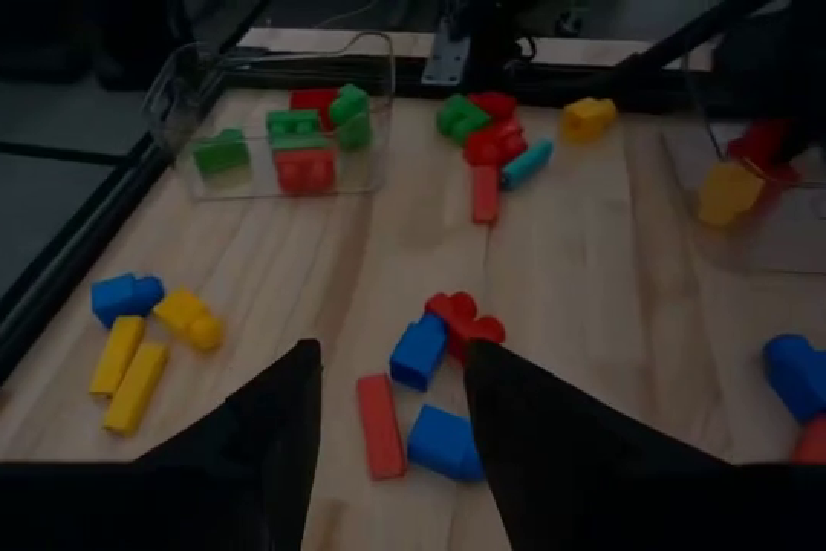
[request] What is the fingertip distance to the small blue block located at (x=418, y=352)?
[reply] ~0.272 meters.
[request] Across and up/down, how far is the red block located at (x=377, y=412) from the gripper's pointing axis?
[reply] Right by 0.005 meters / down by 0.162 meters.
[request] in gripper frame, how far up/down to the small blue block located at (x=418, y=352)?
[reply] Down by 0.125 meters.
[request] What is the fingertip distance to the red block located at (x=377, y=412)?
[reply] ~0.269 meters.
